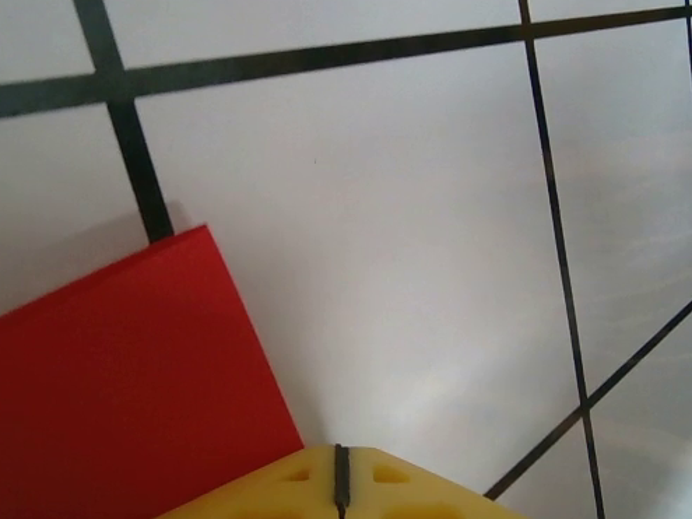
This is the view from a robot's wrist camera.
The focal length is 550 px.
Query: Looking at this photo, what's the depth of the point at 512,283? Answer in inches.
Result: 5.2
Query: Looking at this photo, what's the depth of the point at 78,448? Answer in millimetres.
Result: 67
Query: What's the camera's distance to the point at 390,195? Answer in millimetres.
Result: 106
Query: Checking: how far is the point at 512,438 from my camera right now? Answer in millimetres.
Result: 132
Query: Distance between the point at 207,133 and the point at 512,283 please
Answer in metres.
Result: 0.081
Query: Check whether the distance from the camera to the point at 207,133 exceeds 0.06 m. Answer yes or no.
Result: Yes.
